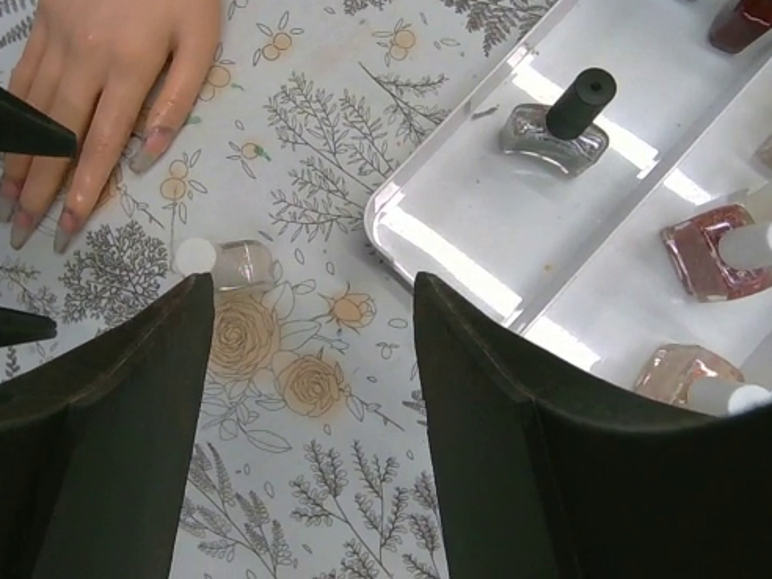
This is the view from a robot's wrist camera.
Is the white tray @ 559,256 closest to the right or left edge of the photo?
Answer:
Right.
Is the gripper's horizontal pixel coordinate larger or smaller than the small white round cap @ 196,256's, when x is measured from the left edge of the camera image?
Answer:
Larger.
